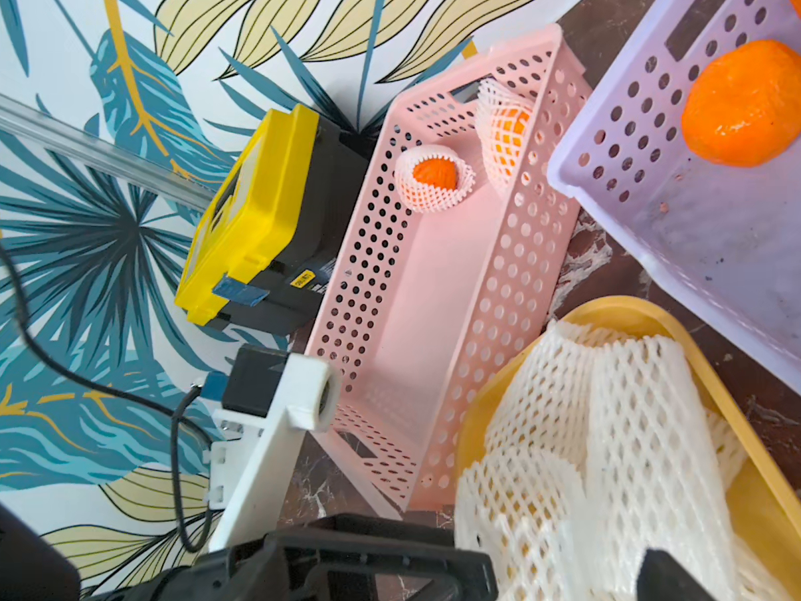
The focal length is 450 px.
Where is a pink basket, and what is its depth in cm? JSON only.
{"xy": [439, 296], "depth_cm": 47.5}
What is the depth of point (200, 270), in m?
0.598
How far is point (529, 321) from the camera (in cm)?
34.1
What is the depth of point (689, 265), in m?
0.277
